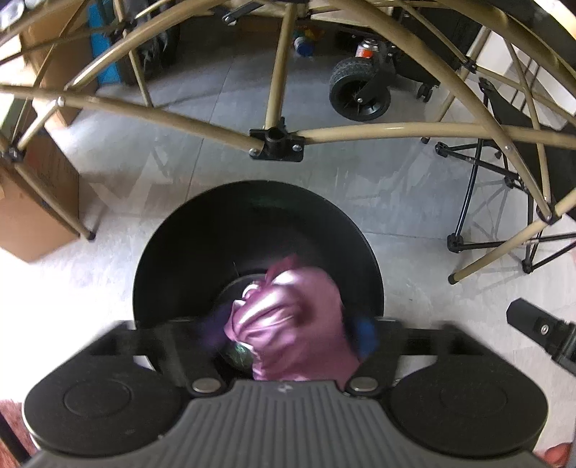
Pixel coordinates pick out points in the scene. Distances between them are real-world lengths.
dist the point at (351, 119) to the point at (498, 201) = 522 mm
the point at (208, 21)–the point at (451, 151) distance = 1187 mm
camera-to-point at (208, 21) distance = 926 mm
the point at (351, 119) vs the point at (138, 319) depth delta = 480 mm
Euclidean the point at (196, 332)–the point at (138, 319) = 147 mm
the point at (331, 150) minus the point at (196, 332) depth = 547 mm
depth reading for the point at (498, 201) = 636 mm
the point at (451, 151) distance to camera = 608 mm
